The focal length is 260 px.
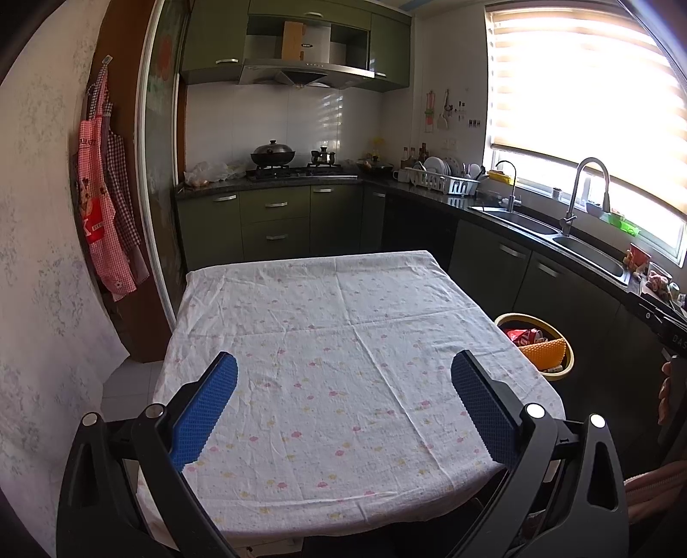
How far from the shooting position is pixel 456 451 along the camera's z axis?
0.792ft

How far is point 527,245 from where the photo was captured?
79.3 cm

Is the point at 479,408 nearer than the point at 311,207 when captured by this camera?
Yes

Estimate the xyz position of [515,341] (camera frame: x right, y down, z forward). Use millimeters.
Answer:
(399, 132, 499)

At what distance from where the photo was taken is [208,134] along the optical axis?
63.07 inches

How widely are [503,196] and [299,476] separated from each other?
1.650m

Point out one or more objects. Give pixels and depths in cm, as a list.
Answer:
- white flowered cloth (344, 344): 40.9 cm

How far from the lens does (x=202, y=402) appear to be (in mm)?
78

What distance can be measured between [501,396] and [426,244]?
1.344 meters

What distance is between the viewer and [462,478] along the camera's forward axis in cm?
20.8

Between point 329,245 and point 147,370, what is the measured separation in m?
1.457

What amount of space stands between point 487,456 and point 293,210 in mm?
1665

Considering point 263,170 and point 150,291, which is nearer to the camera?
point 150,291

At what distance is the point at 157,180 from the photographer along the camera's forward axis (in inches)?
39.99

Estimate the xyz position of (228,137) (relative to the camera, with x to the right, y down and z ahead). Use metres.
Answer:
(-0.867, -1.117, 1.679)

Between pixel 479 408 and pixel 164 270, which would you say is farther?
pixel 164 270

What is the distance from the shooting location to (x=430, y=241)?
1.302 meters

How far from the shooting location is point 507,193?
50.60 inches
